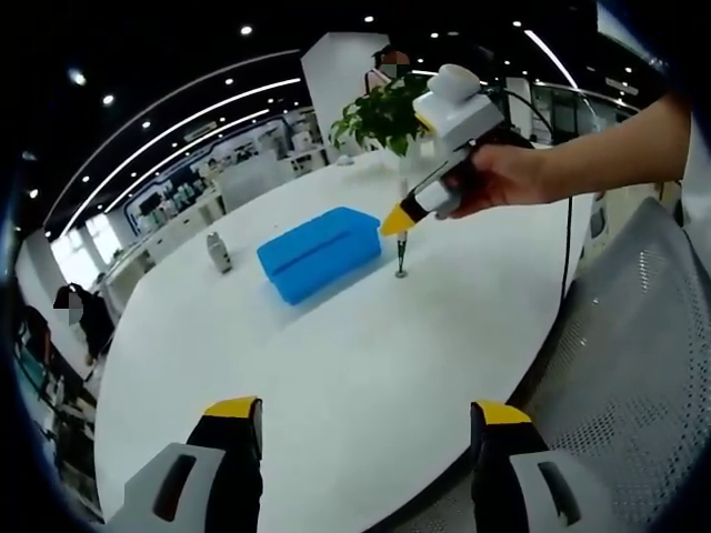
Depth to the spot at pixel 383,400, please. Measure in centimetres. Round it. Spell it out. -> Eighteen centimetres
in the picture how much farther away the spot at pixel 409,137 is than the spot at pixel 508,349
Measure in centimetres. Round it. Spell it out. -> Forty-one centimetres
What's the distance from my viewpoint to the spot at pixel 443,382 in centimetres? Round it. Spell it out. -> Eighteen centimetres
